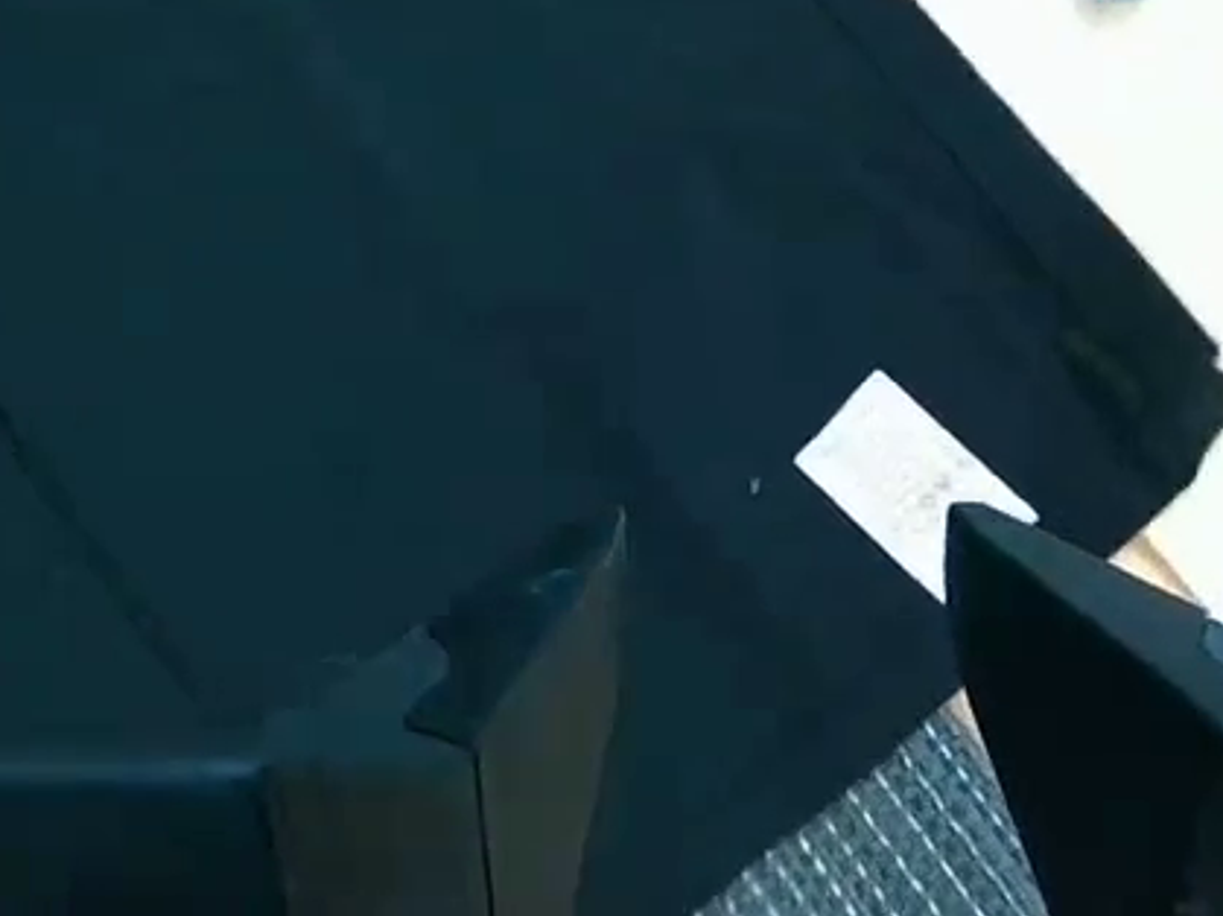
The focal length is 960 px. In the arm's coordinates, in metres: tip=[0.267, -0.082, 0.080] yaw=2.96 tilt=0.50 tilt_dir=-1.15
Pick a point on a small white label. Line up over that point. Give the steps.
Small white label: at (903, 471)
Where the gripper would land: (906, 506)
Error right in the picture ≈ 0.000 m
Error up in the picture ≈ 0.007 m
Picture right, in the arm's axes = (cos(yaw), sin(yaw)) = (cos(2.96), sin(2.96)) = (-0.984, 0.181)
Picture up, in the arm's axes = (-sin(yaw), cos(yaw)) = (-0.181, -0.984)
Move = error right * picture right + error up * picture up = 0.000 * (-0.984, 0.181) + 0.007 * (-0.181, -0.984) = (-0.001, -0.007) m
Target = tip + move = (0.267, -0.082) + (-0.001, -0.007) = (0.266, -0.089) m
Distance to move = sqrt((-0.001)^2 + (-0.007)^2) = 0.007 m
Lined up to begin with (within 0.02 m)? 0.007 < 0.02, so yes
